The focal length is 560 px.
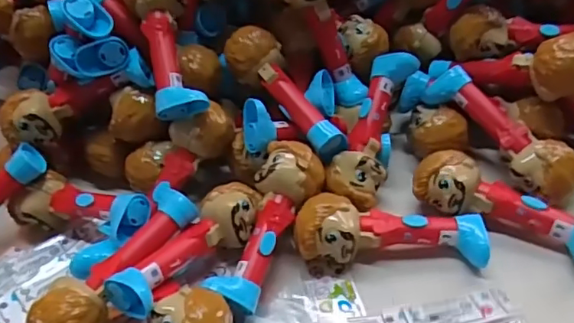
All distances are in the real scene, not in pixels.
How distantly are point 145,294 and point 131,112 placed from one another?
0.158 metres

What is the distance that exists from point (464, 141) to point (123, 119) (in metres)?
0.259

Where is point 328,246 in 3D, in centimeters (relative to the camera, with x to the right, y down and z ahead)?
(2.7, 5.5, 36.4)

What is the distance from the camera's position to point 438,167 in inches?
15.32

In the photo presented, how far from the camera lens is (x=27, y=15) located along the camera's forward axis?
1.527 ft

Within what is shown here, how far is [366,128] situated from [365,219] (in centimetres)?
7.4

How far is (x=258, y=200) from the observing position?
393mm

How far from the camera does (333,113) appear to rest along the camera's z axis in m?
0.435

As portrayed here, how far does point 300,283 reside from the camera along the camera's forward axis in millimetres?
378

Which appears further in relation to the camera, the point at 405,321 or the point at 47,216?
the point at 47,216

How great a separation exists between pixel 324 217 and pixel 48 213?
211 mm

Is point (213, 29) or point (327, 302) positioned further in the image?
point (213, 29)

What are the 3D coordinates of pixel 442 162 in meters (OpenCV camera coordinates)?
(0.108, 0.001, 0.390)

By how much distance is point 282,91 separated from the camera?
42.1cm

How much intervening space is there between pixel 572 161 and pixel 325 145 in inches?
6.64

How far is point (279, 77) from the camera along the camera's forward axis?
0.422 m

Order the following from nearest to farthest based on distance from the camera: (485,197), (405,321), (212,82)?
(405,321) → (485,197) → (212,82)

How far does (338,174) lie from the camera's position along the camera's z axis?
0.398 meters

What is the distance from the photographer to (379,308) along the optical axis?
35.7 cm

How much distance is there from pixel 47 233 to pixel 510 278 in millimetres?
336

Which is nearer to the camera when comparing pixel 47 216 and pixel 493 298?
pixel 493 298

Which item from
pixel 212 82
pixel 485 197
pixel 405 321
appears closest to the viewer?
pixel 405 321

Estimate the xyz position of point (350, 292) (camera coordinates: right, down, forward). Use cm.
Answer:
(4.2, 8.6, 36.8)
